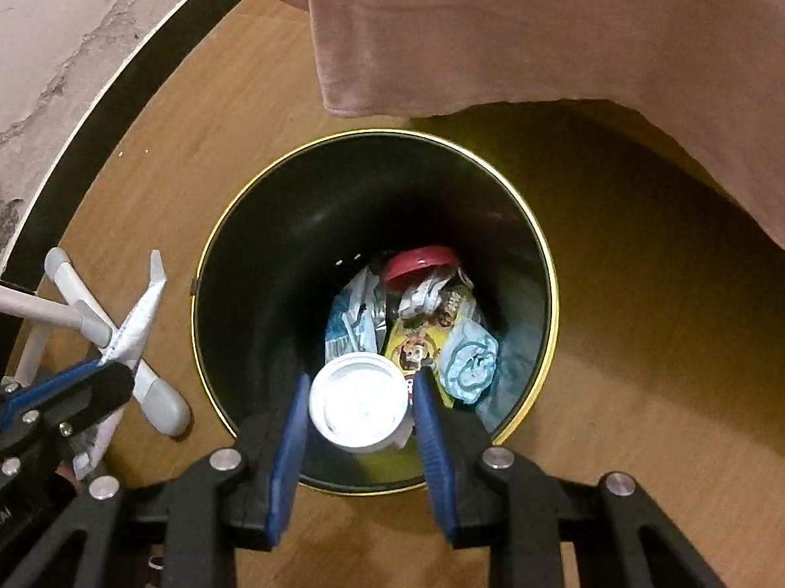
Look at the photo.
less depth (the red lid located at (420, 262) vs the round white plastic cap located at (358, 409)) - the round white plastic cap
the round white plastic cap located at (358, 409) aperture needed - 3 centimeters
